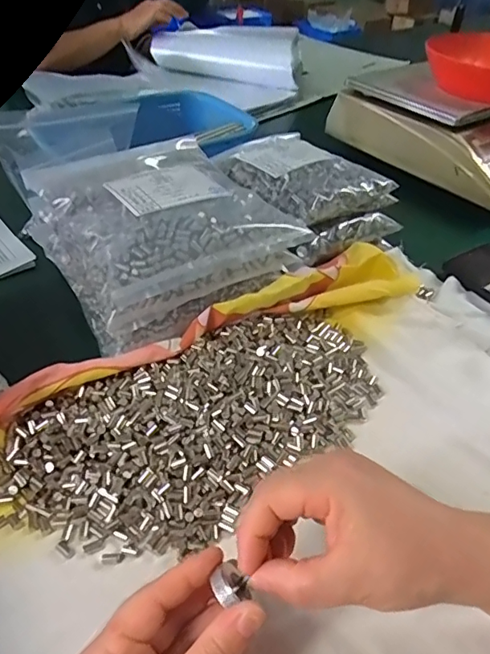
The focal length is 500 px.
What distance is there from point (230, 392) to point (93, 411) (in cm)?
10.3

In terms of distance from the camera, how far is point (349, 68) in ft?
3.930

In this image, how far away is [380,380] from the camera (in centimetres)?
43.7

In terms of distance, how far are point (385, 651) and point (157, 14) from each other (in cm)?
111.4

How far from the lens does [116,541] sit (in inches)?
12.67

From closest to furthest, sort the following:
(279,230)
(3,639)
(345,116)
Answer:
(3,639) → (279,230) → (345,116)

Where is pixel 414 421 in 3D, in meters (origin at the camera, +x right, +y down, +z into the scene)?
(0.136, 0.075, 0.402)

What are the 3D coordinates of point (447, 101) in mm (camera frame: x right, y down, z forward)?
(278, -310, 694)

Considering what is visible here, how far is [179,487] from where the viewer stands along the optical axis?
0.342 m

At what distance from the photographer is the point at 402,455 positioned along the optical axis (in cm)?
37.8

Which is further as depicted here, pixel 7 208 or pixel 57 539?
pixel 7 208

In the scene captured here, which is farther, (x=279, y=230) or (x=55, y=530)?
(x=279, y=230)

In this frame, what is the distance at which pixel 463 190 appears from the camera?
666 millimetres

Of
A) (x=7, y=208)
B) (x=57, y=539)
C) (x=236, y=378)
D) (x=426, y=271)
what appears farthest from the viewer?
(x=7, y=208)

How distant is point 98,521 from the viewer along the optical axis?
1.083 feet

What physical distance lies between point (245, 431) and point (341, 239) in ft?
0.808

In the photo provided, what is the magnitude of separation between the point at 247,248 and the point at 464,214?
1.318 ft

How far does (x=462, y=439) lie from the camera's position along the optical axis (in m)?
0.387

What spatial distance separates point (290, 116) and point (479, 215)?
45.6 cm

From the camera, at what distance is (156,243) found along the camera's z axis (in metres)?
0.401

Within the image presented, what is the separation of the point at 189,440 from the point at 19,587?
0.440 feet

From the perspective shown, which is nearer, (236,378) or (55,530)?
(55,530)

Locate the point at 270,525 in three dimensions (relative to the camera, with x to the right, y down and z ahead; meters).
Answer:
(0.012, 0.095, 0.240)
